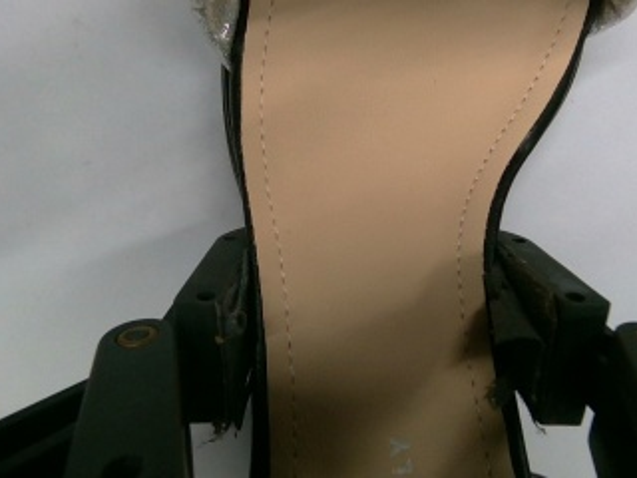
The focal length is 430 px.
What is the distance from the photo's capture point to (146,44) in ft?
0.35

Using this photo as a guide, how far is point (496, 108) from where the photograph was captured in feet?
0.27

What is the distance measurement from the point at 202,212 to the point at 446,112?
0.206ft

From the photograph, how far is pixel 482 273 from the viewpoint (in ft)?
0.25

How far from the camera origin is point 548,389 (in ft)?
0.23

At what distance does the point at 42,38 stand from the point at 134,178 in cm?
3.9

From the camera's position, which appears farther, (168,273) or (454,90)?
(168,273)

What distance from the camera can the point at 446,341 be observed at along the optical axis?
0.245 feet

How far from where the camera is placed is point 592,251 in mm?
118

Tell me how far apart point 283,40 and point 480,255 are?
5.4 cm

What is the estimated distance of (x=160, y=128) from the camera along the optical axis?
0.11 meters

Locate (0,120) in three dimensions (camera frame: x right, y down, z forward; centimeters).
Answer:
(-7.6, -2.8, 10.4)

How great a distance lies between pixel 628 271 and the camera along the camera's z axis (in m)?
0.12

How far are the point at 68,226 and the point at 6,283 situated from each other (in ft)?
0.07

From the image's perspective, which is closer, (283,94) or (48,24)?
(283,94)

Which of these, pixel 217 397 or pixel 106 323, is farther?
pixel 106 323

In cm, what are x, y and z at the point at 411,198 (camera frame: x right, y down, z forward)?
(1.7, -0.8, 7.9)

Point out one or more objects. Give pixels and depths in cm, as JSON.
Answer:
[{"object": "tan insole", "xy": [371, 180], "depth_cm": 7.9}]
